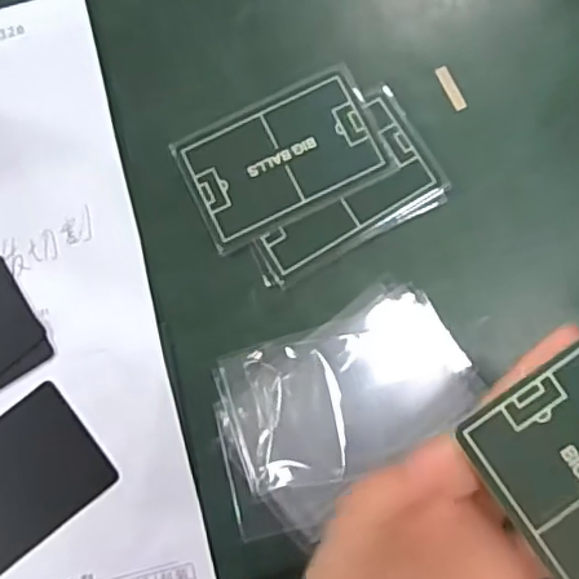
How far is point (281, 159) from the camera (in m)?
0.32
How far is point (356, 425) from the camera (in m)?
0.29
